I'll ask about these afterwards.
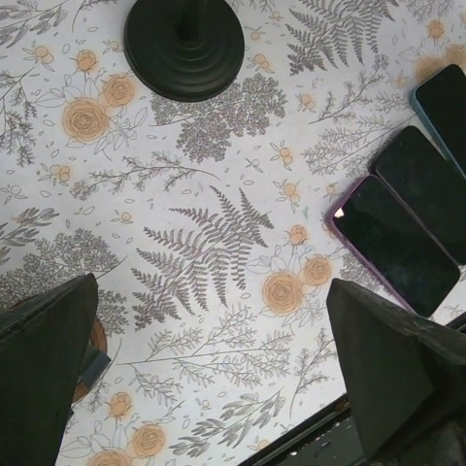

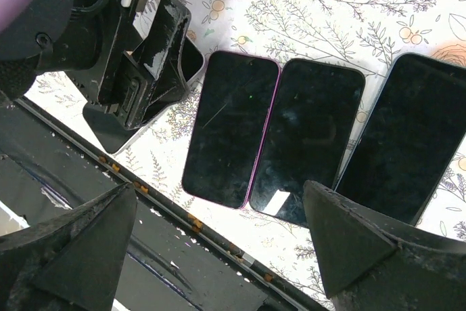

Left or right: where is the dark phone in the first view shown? right
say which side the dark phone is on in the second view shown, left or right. right
